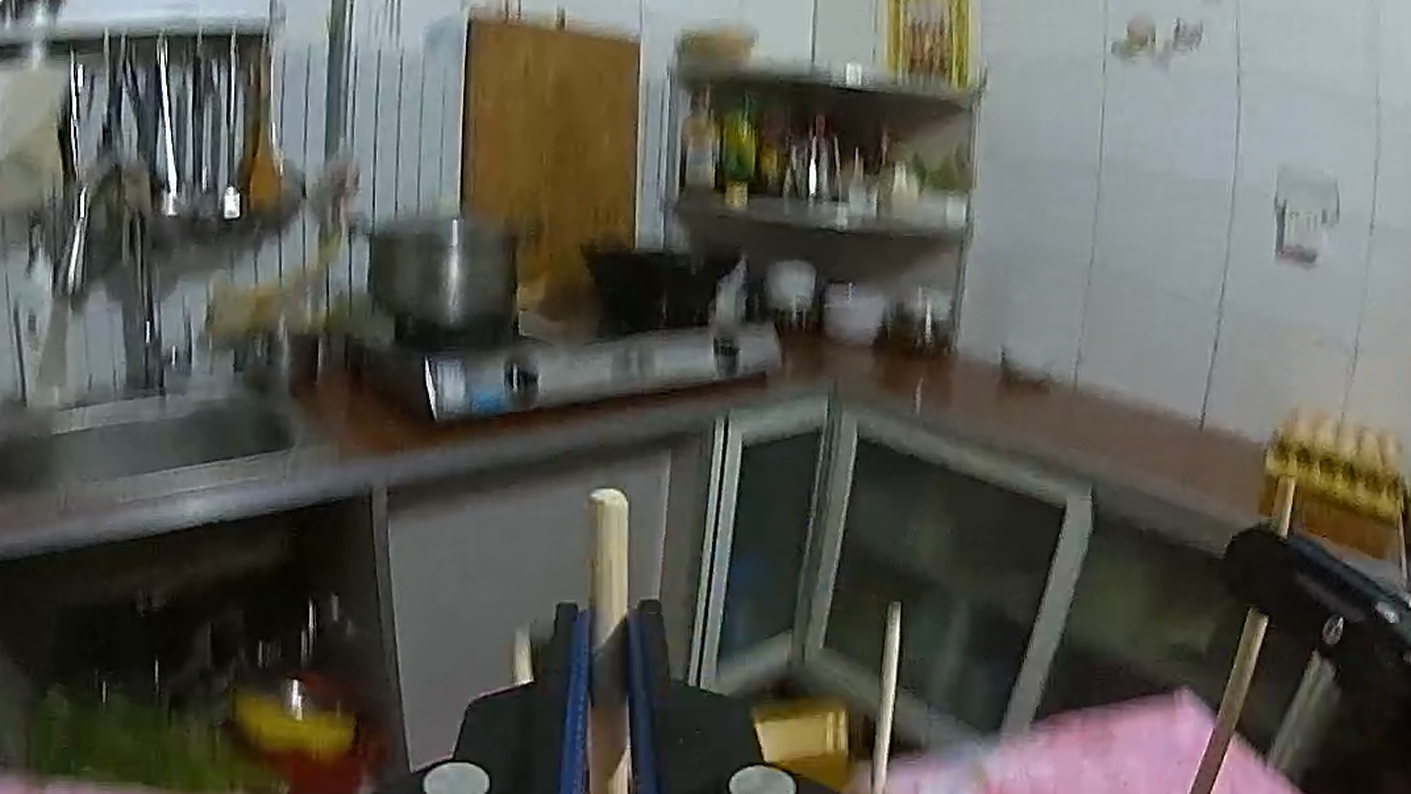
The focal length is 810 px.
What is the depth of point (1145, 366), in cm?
148.1
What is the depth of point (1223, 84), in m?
1.20
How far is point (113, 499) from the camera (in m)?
0.81
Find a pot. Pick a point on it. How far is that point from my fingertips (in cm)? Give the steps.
Where the fingertips would meet: pixel (603, 641), depth ≈ 13.1 cm
Pot: pixel (441, 270), depth ≈ 120.4 cm
Forward = object depth − fingertip depth = 120.4 − 13.1 = 107.3 cm
Right of the fingertips ≈ -24.8 cm
Down from the fingertips ≈ -27.6 cm
Distance = √(forward² + right² + down²) = √(107.3² + (-24.8)² + (-27.6)²) = 113.5 cm
